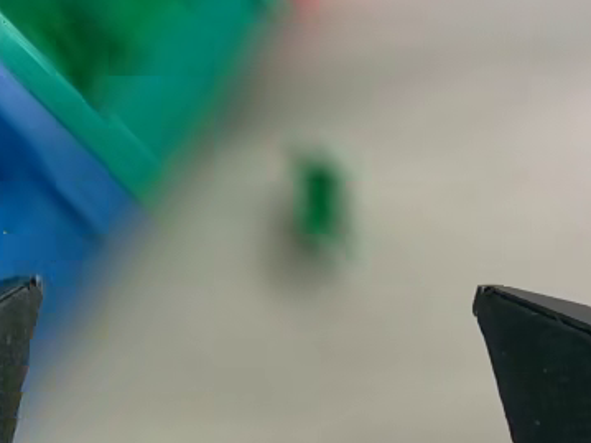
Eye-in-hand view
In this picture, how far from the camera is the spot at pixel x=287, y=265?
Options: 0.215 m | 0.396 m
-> 0.215 m
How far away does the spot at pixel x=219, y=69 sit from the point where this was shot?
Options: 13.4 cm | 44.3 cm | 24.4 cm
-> 24.4 cm
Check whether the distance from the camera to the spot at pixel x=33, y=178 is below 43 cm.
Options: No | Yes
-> Yes
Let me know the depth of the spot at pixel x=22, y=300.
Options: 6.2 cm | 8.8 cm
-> 8.8 cm
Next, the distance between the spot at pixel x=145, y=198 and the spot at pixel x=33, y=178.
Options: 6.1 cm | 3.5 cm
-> 3.5 cm
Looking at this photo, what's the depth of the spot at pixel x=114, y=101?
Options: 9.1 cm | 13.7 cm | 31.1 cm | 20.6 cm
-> 20.6 cm
